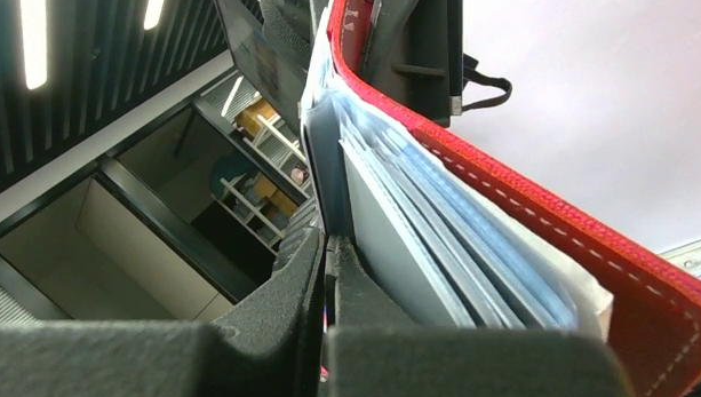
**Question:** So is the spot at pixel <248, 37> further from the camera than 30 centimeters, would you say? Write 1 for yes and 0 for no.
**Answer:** 1

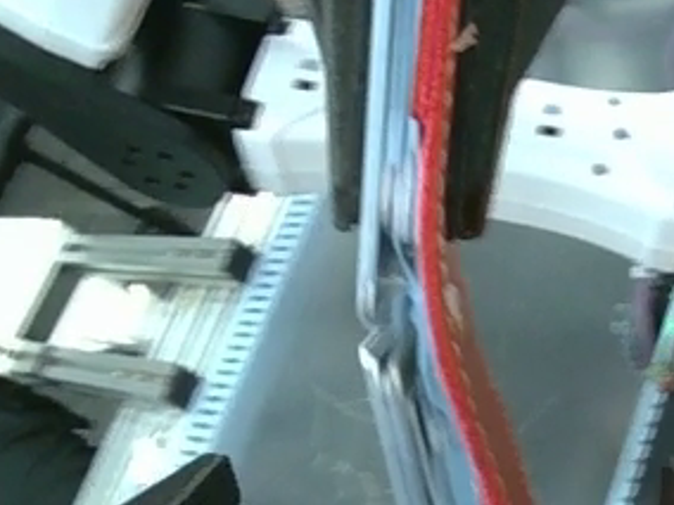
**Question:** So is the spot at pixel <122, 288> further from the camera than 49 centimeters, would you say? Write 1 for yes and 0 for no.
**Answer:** 1

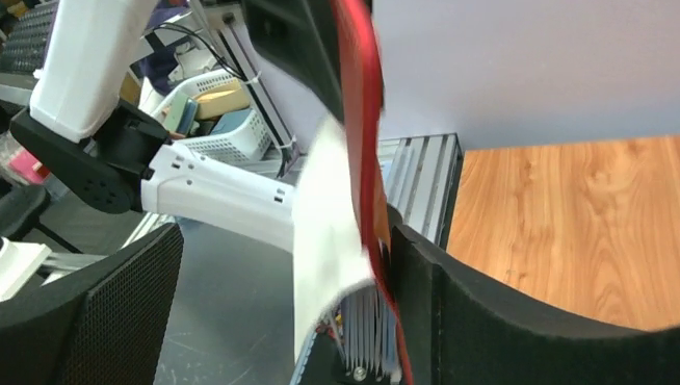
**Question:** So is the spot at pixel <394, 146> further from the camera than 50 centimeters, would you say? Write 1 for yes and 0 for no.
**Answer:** 1

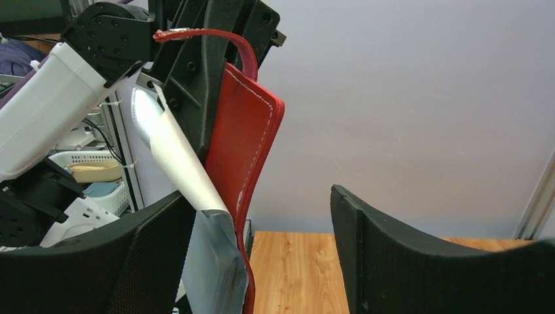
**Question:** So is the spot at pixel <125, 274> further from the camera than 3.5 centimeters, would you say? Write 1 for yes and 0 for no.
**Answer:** 1

